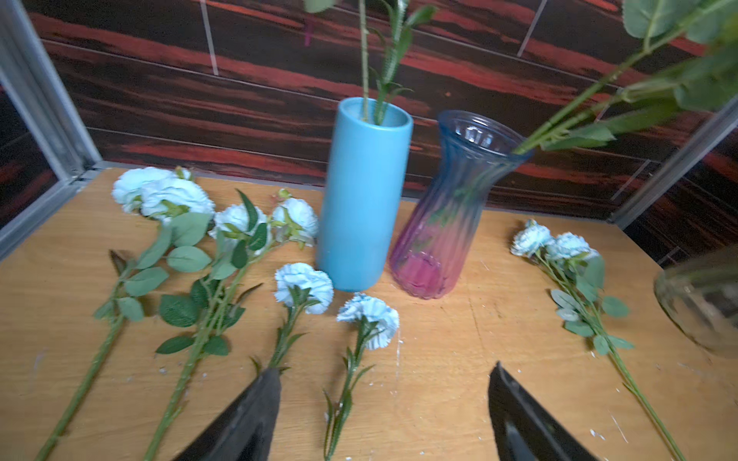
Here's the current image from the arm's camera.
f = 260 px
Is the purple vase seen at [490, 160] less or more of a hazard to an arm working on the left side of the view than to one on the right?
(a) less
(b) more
(a) less
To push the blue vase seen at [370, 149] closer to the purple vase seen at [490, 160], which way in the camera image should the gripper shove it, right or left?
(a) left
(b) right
(b) right
